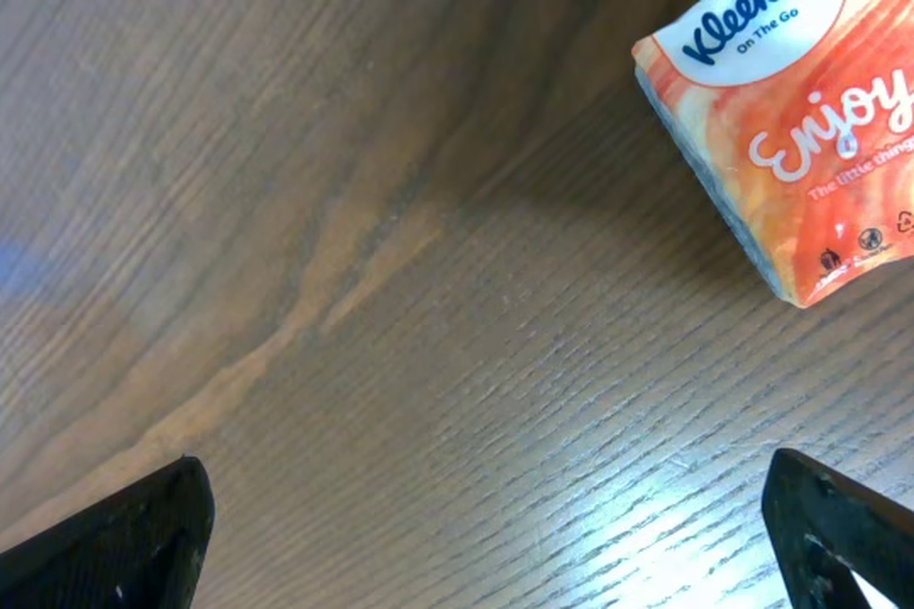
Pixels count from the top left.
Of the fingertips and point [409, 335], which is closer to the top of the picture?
Point [409, 335] is nearer the top of the picture than the fingertips.

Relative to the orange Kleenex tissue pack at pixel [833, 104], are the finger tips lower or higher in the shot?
The finger tips are lower in the shot.

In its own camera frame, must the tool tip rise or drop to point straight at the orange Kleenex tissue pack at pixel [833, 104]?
Nudge it up.

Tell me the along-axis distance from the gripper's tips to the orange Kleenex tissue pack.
About 0.046 meters, forward only.

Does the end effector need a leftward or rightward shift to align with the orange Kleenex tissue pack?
Going by the photo, right.

